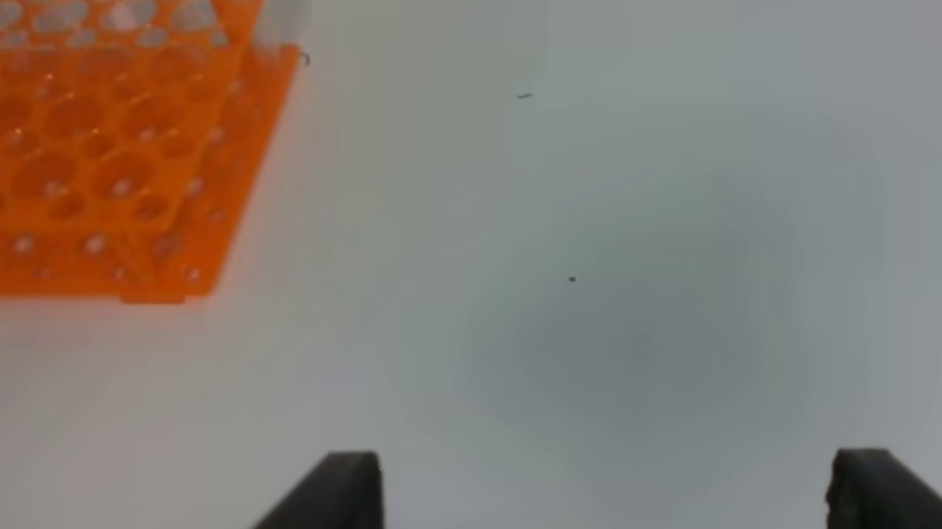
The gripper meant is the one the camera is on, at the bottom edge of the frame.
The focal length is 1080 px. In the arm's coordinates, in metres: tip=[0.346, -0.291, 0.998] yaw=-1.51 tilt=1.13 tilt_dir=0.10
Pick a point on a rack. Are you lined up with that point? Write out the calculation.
Rack: at (108, 179)
Spot straight below the gripper: below the image
Offset right in the image ≈ -0.201 m
Offset up in the image ≈ 0.275 m
Image right, in the arm's axes = (cos(yaw), sin(yaw)) = (cos(-1.51), sin(-1.51)) = (0.061, -0.998)
Image up, in the arm's axes = (-sin(yaw), cos(yaw)) = (0.998, 0.061)
Move = offset right * image right + offset up * image up = -0.201 * (0.061, -0.998) + 0.275 * (0.998, 0.061) = (0.262, 0.217) m
Target = tip + move = (0.346, -0.291) + (0.262, 0.217) = (0.608, -0.074) m
Distance to move = sqrt(0.262^2 + 0.217^2) = 0.340 m
Lined up (within 0.02 m)? 0.340 >= 0.02, so no
